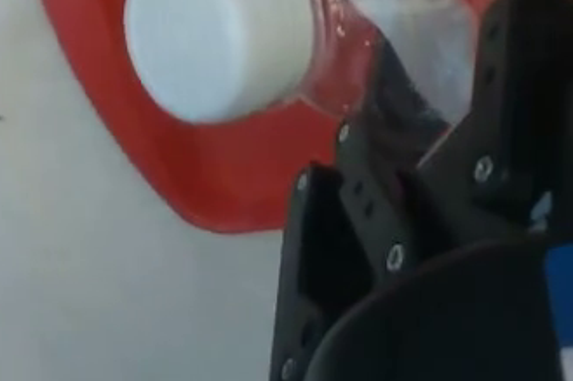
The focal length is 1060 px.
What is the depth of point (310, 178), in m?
0.248
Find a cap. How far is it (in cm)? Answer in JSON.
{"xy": [218, 26], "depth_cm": 23.6}
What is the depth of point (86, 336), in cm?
50.1
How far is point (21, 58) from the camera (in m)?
0.449
